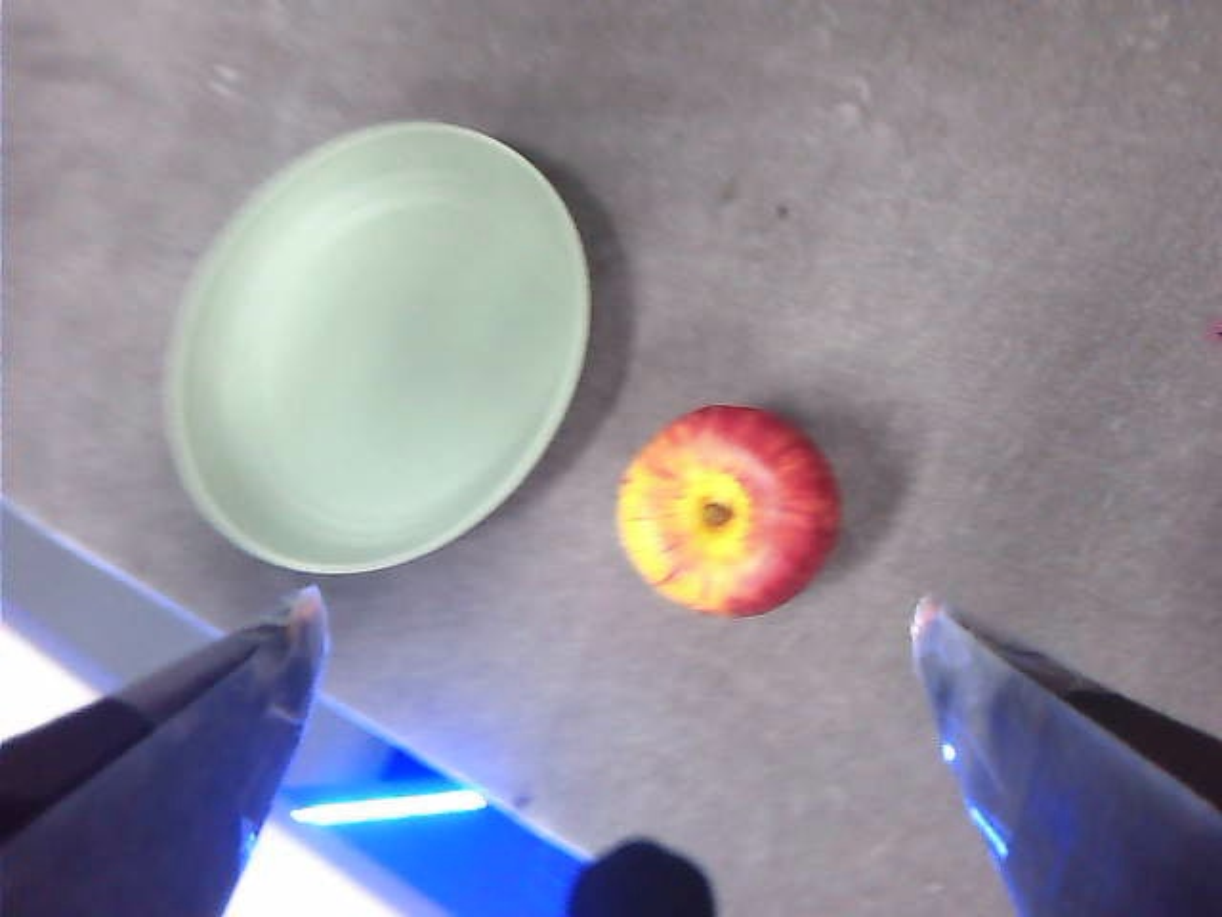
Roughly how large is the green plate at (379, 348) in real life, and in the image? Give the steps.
Physical size ~ 20.7 cm
Edges: (244, 548), (510, 149)
Size in pixels = sqrt((510 - 244)**2 + (548 - 149)**2) = 480 px
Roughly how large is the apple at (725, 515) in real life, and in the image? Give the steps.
Physical size ~ 6.6 cm
Edges: (655, 586), (805, 436)
Size in pixels = sqrt((805 - 655)**2 + (586 - 436)**2) = 212 px
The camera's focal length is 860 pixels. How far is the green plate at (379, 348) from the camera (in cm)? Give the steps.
Depth = focal length * physical size / size in pixels = 860 * 20.7 / 480 = 37.1 cm
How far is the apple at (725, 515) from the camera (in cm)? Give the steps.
Depth = focal length * physical size / size in pixels = 860 * 6.6 / 212 = 26.8 cm
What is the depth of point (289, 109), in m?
0.44
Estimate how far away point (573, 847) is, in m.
0.32
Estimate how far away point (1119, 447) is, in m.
0.29
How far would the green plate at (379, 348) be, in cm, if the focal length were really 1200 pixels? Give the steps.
Depth = focal length * physical size / size in pixels = 1200 * 20.7 / 480 = 51.8 cm
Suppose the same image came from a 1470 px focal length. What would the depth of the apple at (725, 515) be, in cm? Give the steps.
Depth = focal length * physical size / size in pixels = 1470 * 6.6 / 212 = 45.8 cm
